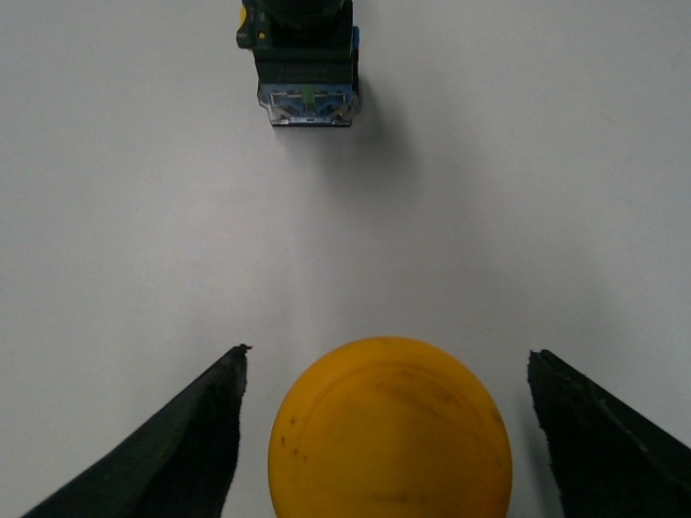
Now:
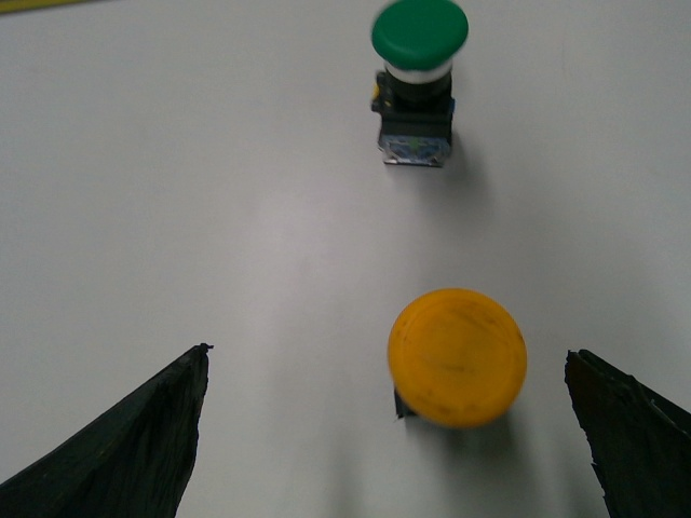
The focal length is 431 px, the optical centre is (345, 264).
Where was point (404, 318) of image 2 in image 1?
[294, 407]
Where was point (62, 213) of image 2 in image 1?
out of view
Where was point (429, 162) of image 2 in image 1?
[332, 120]
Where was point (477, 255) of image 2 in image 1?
[406, 242]
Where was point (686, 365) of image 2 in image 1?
[667, 360]
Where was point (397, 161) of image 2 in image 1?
[289, 121]
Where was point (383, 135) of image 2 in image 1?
[263, 84]
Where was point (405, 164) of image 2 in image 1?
[300, 125]
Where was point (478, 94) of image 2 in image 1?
[389, 26]
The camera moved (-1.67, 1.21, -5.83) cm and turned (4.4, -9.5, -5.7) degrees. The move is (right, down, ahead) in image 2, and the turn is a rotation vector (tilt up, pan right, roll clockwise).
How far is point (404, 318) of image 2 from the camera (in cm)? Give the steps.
Match in image 1: (294, 407)
Lens distortion: small
With the camera's turn undone = (294, 407) rotated by (-4.4, 9.5, 5.7) degrees = (349, 441)
Parallax in y = 441 − 318 = 123 px
Pixels from centre = 441 − 264 = 177 px
Depth = (focal length × move down − pixels from centre × move ahead) / parallax = (431 × 1.21 − 177 × (-5.83)) / 123 = (521.51 − (-1031.91)) / 123 = 1553.42 / 123 = 12.6 cm
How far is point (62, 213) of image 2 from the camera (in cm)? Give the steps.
Match in image 1: out of view, so can't triangulate
Depth by eye ≈ 24.9 cm
